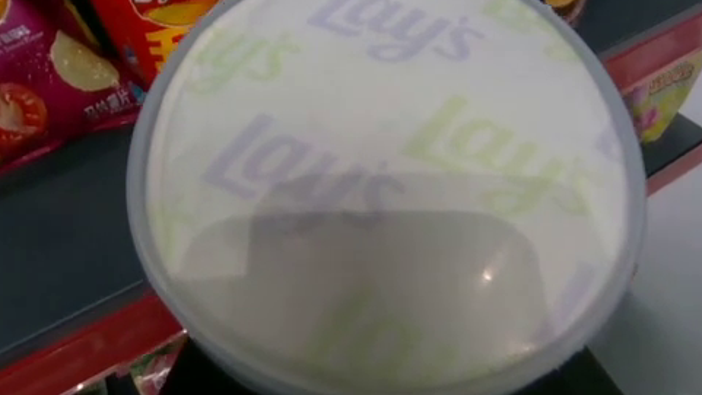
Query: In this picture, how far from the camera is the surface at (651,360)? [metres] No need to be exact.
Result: 1.19 metres.
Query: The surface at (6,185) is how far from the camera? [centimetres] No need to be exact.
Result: 36 centimetres.
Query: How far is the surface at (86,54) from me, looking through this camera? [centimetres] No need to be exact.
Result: 36 centimetres.
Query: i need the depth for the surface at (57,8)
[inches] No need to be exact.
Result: 14 inches.
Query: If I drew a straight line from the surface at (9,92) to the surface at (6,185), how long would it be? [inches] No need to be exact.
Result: 3 inches.
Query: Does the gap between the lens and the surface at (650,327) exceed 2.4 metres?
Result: No.
